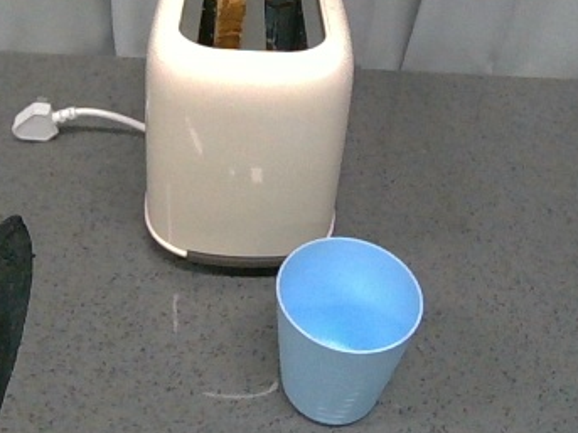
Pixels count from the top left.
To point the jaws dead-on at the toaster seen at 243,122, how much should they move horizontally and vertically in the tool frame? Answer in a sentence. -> Shift 11 mm left and 130 mm down.
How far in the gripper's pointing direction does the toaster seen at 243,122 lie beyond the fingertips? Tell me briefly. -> 259 mm more.
